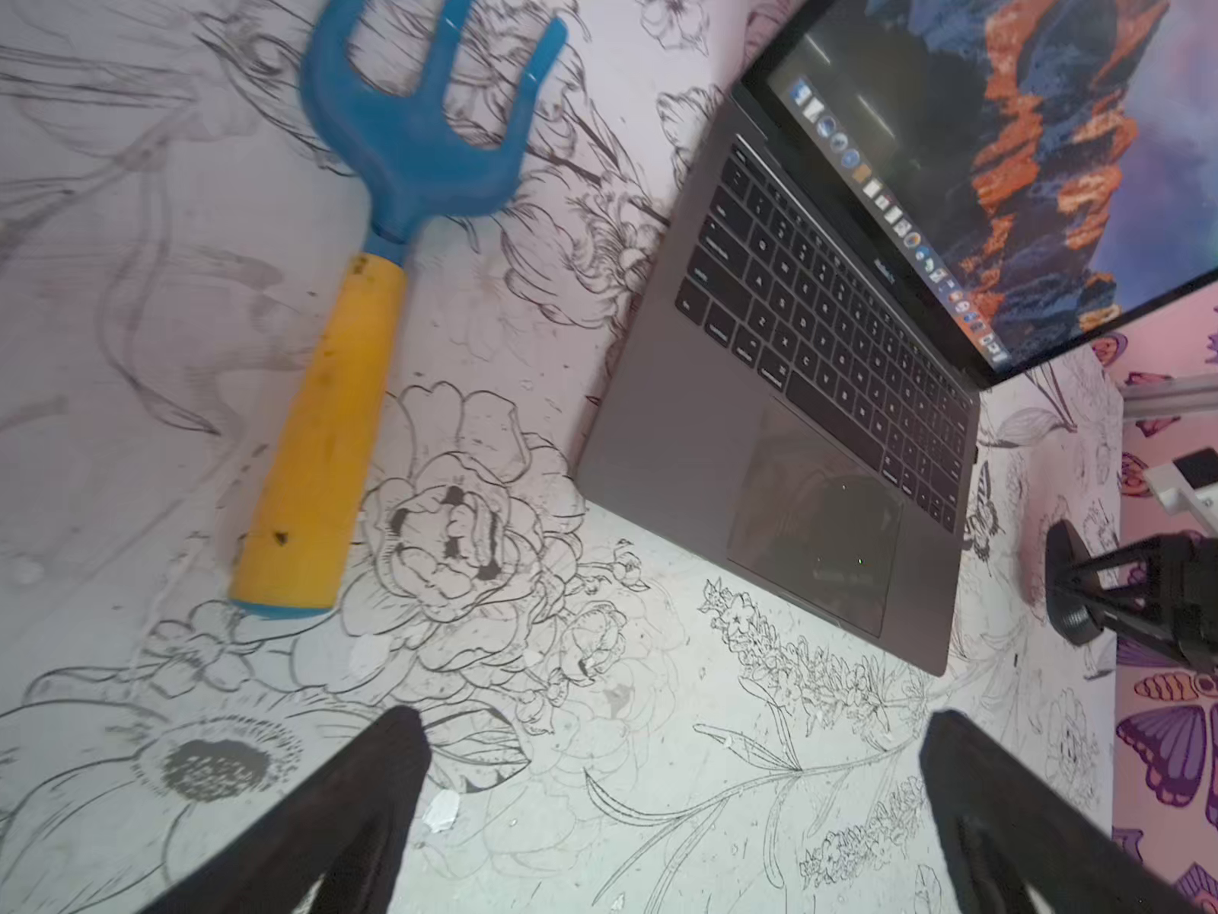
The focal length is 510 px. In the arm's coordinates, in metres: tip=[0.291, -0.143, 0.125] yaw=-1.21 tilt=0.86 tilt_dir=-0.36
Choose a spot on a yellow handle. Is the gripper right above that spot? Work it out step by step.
Yellow handle: pixel (342, 379)
Spot straight below the gripper: (482, 632)
Offset right in the picture ≈ -0.050 m
Offset up in the picture ≈ 0.077 m
Picture right, in the arm's axes = (cos(yaw), sin(yaw)) = (cos(-1.21), sin(-1.21)) = (0.353, -0.936)
Picture up, in the arm's axes = (-sin(yaw), cos(yaw)) = (0.936, 0.353)
Move = offset right × picture right + offset up × picture up = -0.050 × (0.353, -0.936) + 0.077 × (0.936, 0.353) = (0.054, 0.074) m
Target = tip + move = (0.291, -0.143) + (0.054, 0.074) = (0.345, -0.069) m
Length of the move = √(0.054² + 0.074²) = 0.092 m
Lined up (within 0.02 m)? 0.092 ≥ 0.02, so no
